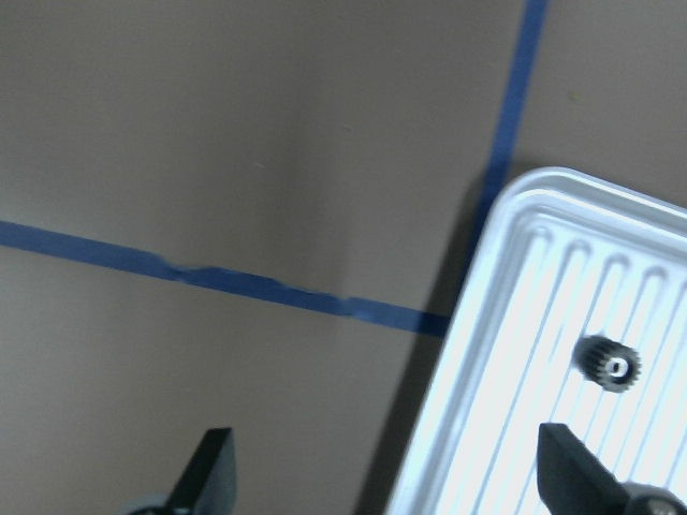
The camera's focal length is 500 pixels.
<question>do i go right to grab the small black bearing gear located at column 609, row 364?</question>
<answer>Yes</answer>
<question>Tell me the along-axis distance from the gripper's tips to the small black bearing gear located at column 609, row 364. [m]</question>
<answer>0.06 m</answer>
